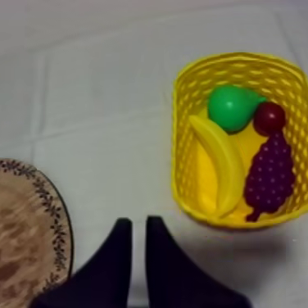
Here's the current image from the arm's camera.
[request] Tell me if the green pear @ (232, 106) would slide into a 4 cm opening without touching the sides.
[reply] nope
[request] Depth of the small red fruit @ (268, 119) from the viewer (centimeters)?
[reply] It's roughly 42.4 cm from the lens.
